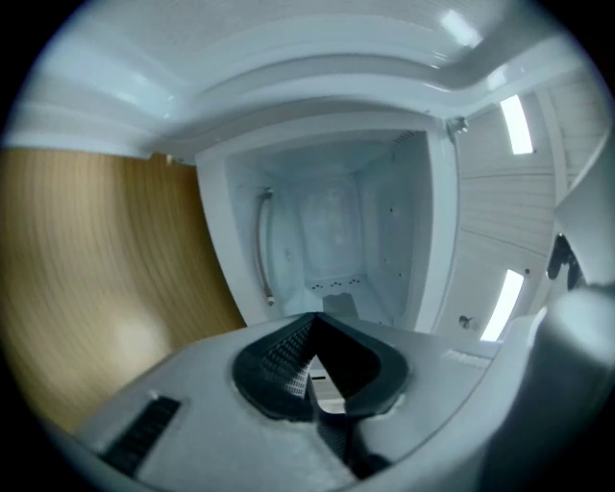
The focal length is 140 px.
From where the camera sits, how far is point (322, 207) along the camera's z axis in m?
0.340

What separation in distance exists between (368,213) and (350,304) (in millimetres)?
198

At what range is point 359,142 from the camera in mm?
117

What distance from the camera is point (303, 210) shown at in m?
0.346

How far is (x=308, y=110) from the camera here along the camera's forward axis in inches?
2.81

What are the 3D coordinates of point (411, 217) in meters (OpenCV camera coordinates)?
(0.109, -0.029, 0.135)

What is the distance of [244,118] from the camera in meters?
0.070

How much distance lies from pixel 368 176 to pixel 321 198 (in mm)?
125

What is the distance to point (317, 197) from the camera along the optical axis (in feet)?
1.095

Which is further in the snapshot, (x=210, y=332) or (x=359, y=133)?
(x=210, y=332)

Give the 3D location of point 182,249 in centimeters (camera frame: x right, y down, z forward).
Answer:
(-11.3, 0.4, 10.5)

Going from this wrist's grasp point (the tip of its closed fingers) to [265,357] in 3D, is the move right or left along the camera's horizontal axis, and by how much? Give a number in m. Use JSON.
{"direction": "left", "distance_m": 0.028}

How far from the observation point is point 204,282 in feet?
0.418

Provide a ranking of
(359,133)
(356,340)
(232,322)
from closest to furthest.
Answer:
(356,340) < (359,133) < (232,322)

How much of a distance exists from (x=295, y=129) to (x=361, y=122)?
0.048m

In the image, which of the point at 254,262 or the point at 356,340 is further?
the point at 254,262

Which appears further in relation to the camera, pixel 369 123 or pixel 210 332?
pixel 210 332

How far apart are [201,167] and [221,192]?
0.029m

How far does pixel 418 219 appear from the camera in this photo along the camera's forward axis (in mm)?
123

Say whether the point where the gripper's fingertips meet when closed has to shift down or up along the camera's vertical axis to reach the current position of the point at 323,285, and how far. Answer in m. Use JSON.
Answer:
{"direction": "down", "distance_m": 0.055}

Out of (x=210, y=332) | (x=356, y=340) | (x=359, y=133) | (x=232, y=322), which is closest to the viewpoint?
(x=356, y=340)

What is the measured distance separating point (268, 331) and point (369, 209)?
0.266 m

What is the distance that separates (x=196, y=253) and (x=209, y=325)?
0.076 m

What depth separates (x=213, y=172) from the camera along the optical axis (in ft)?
0.324

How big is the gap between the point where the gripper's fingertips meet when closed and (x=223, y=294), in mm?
117

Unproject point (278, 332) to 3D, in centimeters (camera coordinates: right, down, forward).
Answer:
(-1.8, 5.2, 7.6)

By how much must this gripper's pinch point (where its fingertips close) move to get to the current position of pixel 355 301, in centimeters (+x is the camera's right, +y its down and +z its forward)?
(9.5, 7.3, 19.4)
